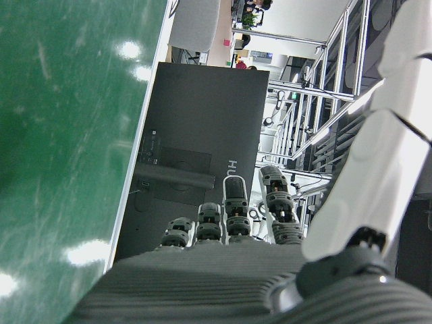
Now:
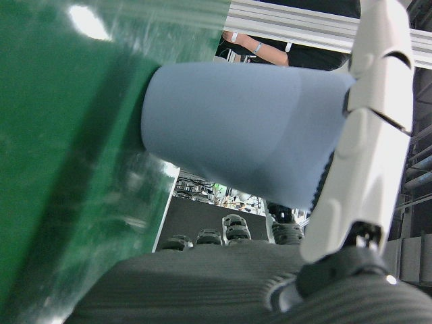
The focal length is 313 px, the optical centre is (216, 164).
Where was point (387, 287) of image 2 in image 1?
on the gripper
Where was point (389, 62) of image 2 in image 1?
moved
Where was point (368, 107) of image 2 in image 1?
moved
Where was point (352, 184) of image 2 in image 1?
moved
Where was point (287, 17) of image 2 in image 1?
out of view
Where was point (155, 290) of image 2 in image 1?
on the gripper
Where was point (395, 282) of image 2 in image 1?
on the gripper
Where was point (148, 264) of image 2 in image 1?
on the gripper
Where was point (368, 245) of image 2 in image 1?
on the gripper
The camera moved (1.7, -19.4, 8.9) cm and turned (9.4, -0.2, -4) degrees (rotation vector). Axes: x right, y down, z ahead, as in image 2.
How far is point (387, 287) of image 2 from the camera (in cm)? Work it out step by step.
In image 1: it moves with the camera, so can't triangulate
Depth ≈ 6.2 cm
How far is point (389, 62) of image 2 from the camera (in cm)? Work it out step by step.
In image 1: it moved, so can't triangulate
Depth ≈ 7.8 cm
